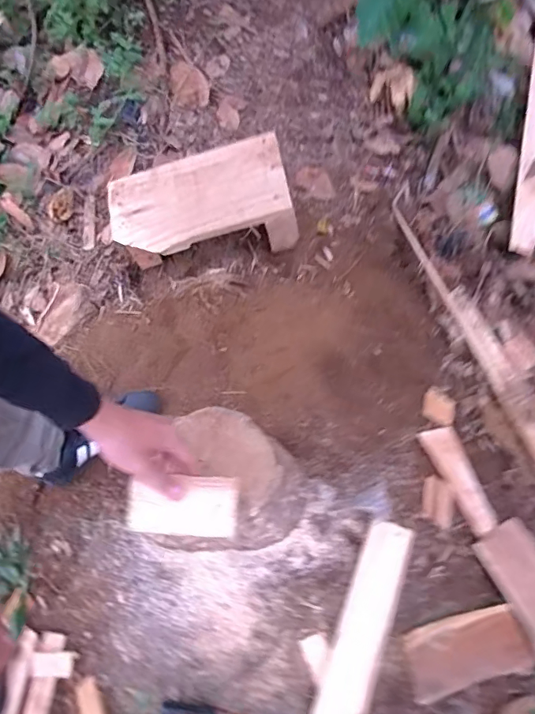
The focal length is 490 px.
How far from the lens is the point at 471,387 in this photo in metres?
0.991

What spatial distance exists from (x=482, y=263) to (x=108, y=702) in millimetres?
1151

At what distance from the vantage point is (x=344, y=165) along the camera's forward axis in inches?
45.02

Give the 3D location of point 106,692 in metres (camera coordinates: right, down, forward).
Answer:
(-0.266, 0.552, 0.801)

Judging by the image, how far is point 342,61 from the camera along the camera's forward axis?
125.4cm

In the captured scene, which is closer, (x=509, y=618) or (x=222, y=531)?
(x=222, y=531)

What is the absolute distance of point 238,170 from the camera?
98.3 cm

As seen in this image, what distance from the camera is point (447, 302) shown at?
1.079m

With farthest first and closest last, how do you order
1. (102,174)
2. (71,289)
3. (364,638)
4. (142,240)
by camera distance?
(102,174)
(71,289)
(142,240)
(364,638)

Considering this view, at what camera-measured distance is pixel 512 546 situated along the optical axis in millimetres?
784

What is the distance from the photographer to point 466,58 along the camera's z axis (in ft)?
3.980

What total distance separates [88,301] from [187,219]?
1.102 feet

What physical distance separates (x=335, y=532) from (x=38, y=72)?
148.1 centimetres

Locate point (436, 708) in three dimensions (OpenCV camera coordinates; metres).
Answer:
(0.231, 0.479, 0.664)

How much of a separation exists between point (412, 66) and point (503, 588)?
119.0 cm

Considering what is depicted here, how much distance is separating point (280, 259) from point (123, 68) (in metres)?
0.727

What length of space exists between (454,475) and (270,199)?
60.3 cm

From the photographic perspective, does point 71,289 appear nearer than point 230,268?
No

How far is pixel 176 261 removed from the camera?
3.611 feet

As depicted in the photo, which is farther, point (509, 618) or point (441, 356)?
point (441, 356)

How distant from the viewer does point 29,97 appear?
1403 millimetres

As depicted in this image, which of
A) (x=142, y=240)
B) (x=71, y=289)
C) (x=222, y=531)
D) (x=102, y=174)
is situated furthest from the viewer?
(x=102, y=174)

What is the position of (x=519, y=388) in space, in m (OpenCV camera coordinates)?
(0.527, 0.067, 1.016)
